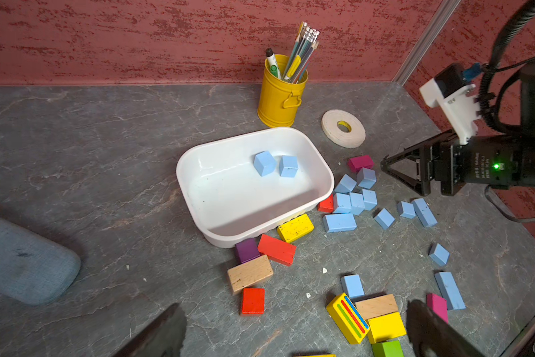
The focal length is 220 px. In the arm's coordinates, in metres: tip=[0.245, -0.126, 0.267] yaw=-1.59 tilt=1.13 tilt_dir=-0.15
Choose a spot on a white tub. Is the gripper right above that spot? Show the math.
White tub: at (240, 204)
Spot straight below the gripper: (243, 346)
Error right in the image ≈ -0.034 m
Error up in the image ≈ 0.195 m
Image right, in the arm's axes = (cos(yaw), sin(yaw)) = (cos(-1.59), sin(-1.59)) = (-0.019, -1.000)
Image up, in the arm's axes = (-sin(yaw), cos(yaw)) = (1.000, -0.019)
Move = error right · image right + error up · image up = -0.034 · (-0.019, -1.000) + 0.195 · (1.000, -0.019) = (0.196, 0.030) m
Goal = tip + move = (0.245, -0.126) + (0.196, 0.030) = (0.441, -0.096) m
Length of the move = √(0.196² + 0.030²) = 0.198 m
Lined up (within 0.02 m)? 0.198 ≥ 0.02, so no
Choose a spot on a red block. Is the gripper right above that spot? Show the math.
Red block: at (279, 250)
Spot straight below the gripper: (243, 346)
Error right in the image ≈ 0.040 m
Error up in the image ≈ 0.122 m
Image right, in the arm's axes = (cos(yaw), sin(yaw)) = (cos(-1.59), sin(-1.59)) = (-0.019, -1.000)
Image up, in the arm's axes = (-sin(yaw), cos(yaw)) = (1.000, -0.019)
Move = error right · image right + error up · image up = 0.040 · (-0.019, -1.000) + 0.122 · (1.000, -0.019) = (0.121, -0.042) m
Goal = tip + move = (0.245, -0.126) + (0.121, -0.042) = (0.366, -0.168) m
Length of the move = √(0.121² + (-0.042)²) = 0.128 m
Lined up (within 0.02 m)? 0.128 ≥ 0.02, so no
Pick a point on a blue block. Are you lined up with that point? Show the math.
Blue block: at (450, 293)
Spot straight below the gripper: (243, 346)
Error right in the image ≈ 0.362 m
Error up in the image ≈ 0.081 m
Image right, in the arm's axes = (cos(yaw), sin(yaw)) = (cos(-1.59), sin(-1.59)) = (-0.019, -1.000)
Image up, in the arm's axes = (-sin(yaw), cos(yaw)) = (1.000, -0.019)
Move = error right · image right + error up · image up = 0.362 · (-0.019, -1.000) + 0.081 · (1.000, -0.019) = (0.074, -0.364) m
Goal = tip + move = (0.245, -0.126) + (0.074, -0.364) = (0.319, -0.490) m
Length of the move = √(0.074² + (-0.364)²) = 0.371 m
Lined up (within 0.02 m)? 0.371 ≥ 0.02, so no
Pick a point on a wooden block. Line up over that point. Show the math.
Wooden block: at (253, 272)
Spot straight below the gripper: (243, 346)
Error right in the image ≈ -0.001 m
Error up in the image ≈ 0.081 m
Image right, in the arm's axes = (cos(yaw), sin(yaw)) = (cos(-1.59), sin(-1.59)) = (-0.019, -1.000)
Image up, in the arm's axes = (-sin(yaw), cos(yaw)) = (1.000, -0.019)
Move = error right · image right + error up · image up = -0.001 · (-0.019, -1.000) + 0.081 · (1.000, -0.019) = (0.081, -0.001) m
Goal = tip + move = (0.245, -0.126) + (0.081, -0.001) = (0.326, -0.127) m
Length of the move = √(0.081² + (-0.001)²) = 0.081 m
Lined up before the move (within 0.02 m)? 0.081 ≥ 0.02, so no
